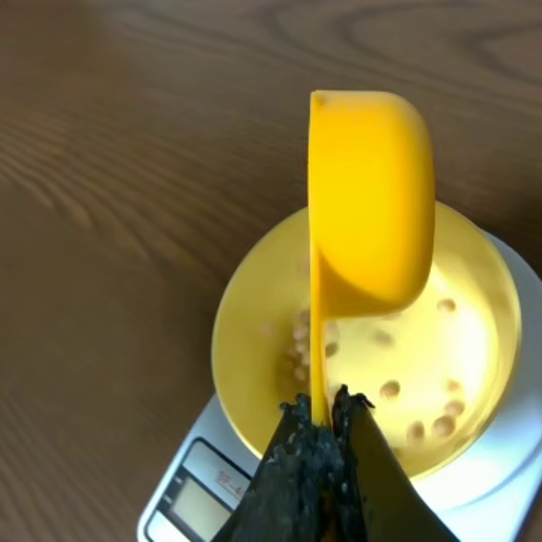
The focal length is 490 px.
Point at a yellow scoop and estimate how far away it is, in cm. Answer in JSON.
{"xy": [371, 157], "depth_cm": 10.3}
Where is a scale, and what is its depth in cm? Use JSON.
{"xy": [478, 491], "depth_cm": 18.8}
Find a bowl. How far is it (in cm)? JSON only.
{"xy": [428, 359], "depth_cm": 20.7}
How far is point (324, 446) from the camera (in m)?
0.08
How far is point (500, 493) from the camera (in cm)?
19.4
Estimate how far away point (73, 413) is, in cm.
30.9
